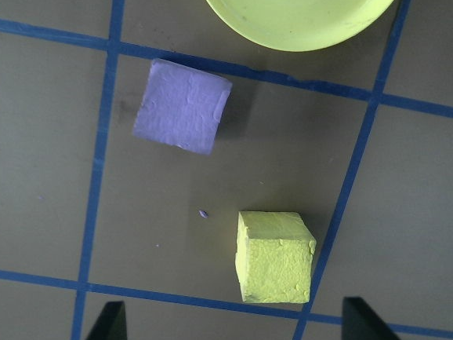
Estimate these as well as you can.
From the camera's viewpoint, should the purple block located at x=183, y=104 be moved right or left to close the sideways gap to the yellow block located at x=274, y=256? right
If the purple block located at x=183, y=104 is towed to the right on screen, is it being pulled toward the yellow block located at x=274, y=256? yes
